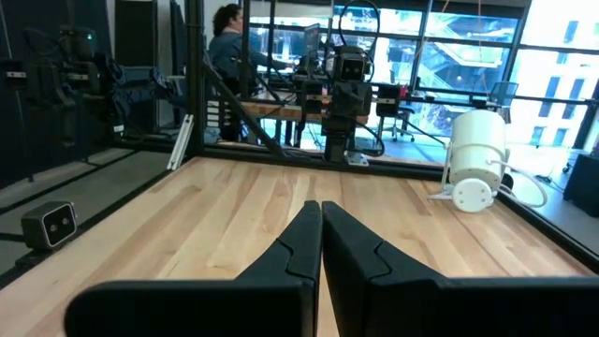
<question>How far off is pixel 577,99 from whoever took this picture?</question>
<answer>377.2 cm</answer>
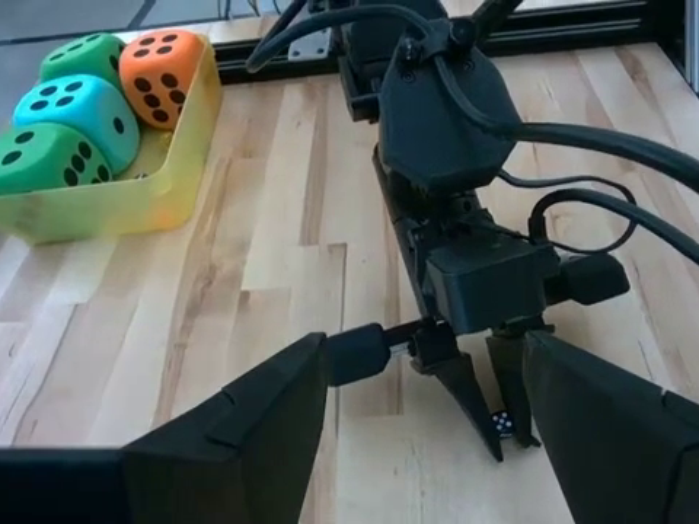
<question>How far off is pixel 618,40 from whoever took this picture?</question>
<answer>53.7 cm</answer>
